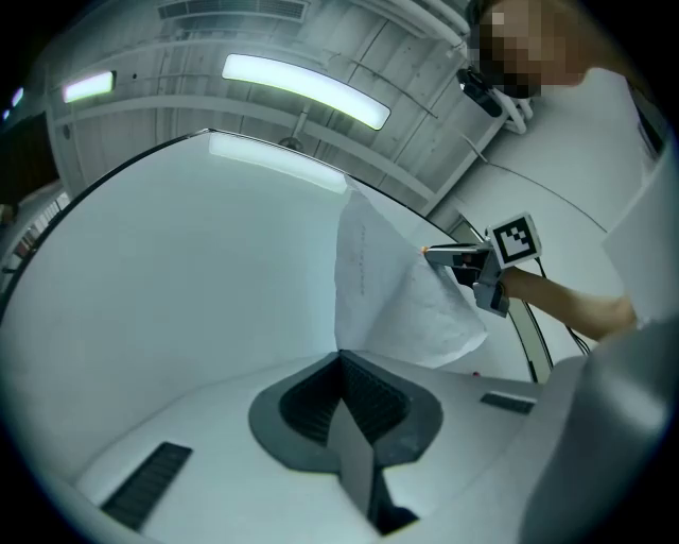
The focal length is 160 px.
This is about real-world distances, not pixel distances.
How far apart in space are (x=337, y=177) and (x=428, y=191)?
141.2 cm

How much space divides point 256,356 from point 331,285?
0.092m

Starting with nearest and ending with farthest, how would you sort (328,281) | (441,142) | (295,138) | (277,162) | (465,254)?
(328,281), (465,254), (277,162), (295,138), (441,142)

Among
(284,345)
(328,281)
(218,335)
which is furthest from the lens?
(328,281)

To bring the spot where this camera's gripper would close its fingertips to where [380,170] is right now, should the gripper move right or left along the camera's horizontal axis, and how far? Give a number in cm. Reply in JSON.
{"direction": "right", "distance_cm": 38.7}

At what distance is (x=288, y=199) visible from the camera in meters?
0.215

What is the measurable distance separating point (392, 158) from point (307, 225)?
1569 millimetres

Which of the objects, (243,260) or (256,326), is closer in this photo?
(256,326)

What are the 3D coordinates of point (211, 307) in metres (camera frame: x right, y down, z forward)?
(-0.092, 0.026, 0.096)

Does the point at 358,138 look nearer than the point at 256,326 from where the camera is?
No

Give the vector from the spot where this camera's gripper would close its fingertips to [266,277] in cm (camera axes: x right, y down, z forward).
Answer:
(-7.0, -4.8, 2.1)

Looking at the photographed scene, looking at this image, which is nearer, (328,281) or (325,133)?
(328,281)

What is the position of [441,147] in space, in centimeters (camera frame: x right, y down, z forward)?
(97.8, -118.5, 114.4)

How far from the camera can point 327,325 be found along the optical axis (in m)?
0.138

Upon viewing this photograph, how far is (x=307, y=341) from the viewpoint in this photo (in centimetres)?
12.3

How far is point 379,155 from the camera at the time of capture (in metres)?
1.105

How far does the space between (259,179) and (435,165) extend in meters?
1.775

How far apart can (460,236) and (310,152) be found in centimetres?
166.6

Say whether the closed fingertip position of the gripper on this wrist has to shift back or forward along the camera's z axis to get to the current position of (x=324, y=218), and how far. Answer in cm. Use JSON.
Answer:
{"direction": "forward", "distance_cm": 11.4}

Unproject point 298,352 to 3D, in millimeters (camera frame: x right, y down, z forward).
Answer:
(-33, 66, 121)

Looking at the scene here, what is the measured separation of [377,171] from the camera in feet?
4.537

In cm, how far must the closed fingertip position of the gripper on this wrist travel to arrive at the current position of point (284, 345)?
5.1

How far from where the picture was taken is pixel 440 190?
135.0 centimetres

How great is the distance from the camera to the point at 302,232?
186 millimetres

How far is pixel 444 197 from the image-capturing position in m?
1.478

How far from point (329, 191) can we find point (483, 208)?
5.196ft

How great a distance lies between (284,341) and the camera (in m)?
0.116
